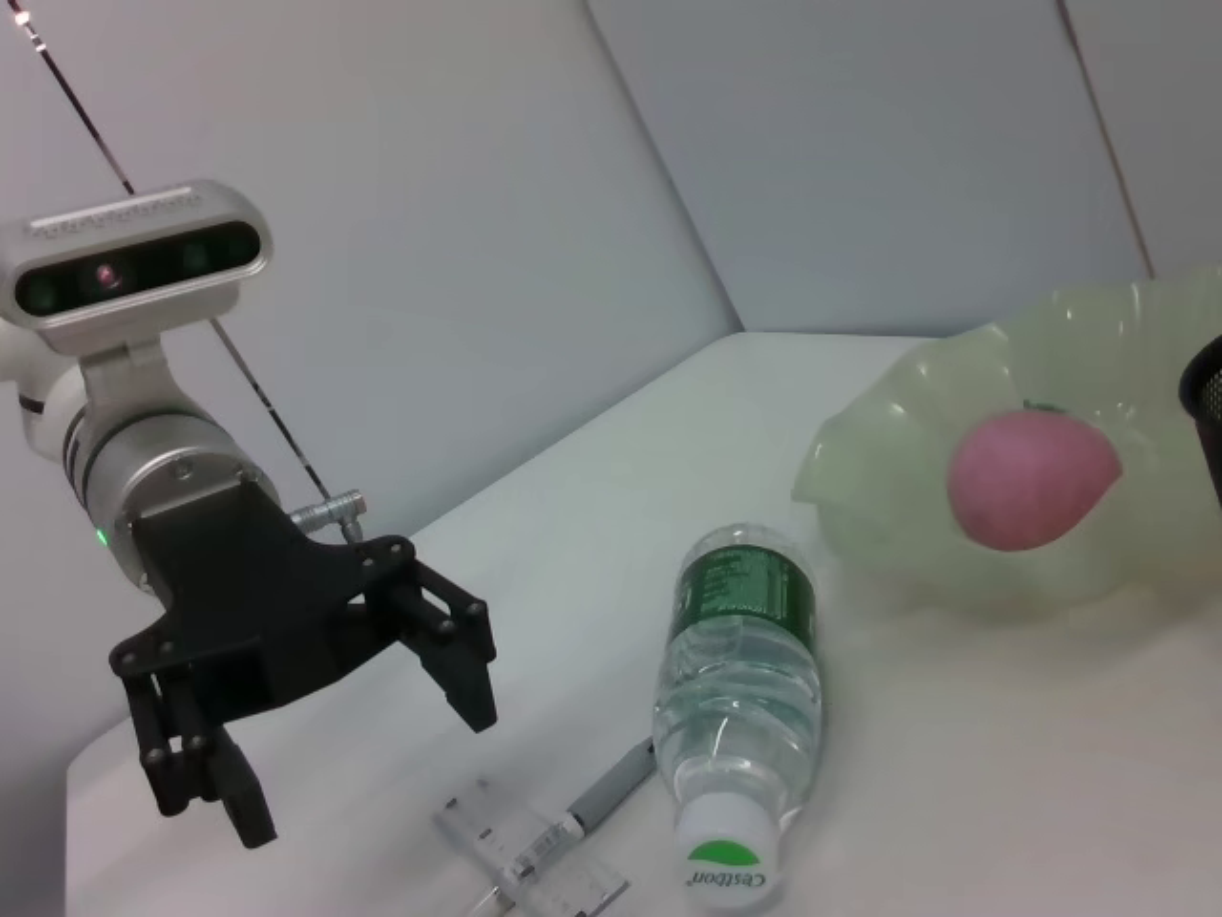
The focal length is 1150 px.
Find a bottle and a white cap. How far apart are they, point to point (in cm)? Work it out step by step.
Bottle: at (739, 698), depth ≈ 38.8 cm
White cap: at (728, 839), depth ≈ 34.5 cm
Offset across the image ≈ 3.4 cm
Depth offset = 38.8 - 34.5 = 4.3 cm
Straight-line distance = sqrt(offset across the image^2 + depth offset^2) = sqrt(3.4^2 + 4.3^2) = 5.5 cm
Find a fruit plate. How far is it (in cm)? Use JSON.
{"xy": [1100, 354], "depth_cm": 54.0}
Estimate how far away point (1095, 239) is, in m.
0.609
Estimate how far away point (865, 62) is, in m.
0.671
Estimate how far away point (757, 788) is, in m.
0.363
